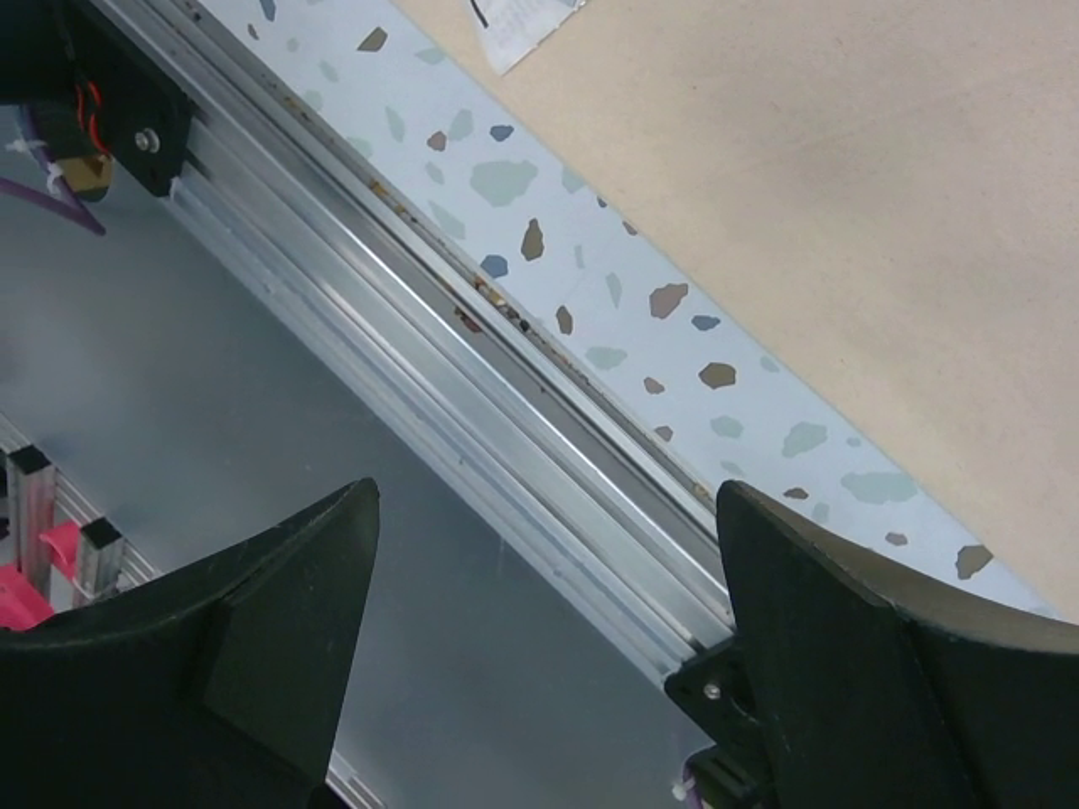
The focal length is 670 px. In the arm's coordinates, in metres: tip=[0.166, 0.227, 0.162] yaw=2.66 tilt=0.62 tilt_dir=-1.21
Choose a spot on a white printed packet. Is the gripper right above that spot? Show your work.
White printed packet: pixel (515, 26)
Where the gripper would land: (727, 307)
Error right in the picture ≈ -0.094 m
Error up in the picture ≈ 0.101 m
Picture right, in the arm's axes = (cos(yaw), sin(yaw)) = (cos(2.66), sin(2.66)) = (-0.886, 0.463)
Picture up, in the arm's axes = (-sin(yaw), cos(yaw)) = (-0.463, -0.886)
Move = error right × picture right + error up × picture up = -0.094 × (-0.886, 0.463) + 0.101 × (-0.463, -0.886) = (0.037, -0.133) m
Target = tip + move = (0.166, 0.227) + (0.037, -0.133) = (0.203, 0.094) m
Length of the move = √(0.037² + (-0.133)²) = 0.138 m
Lined up (within 0.02 m)? 0.138 ≥ 0.02, so no
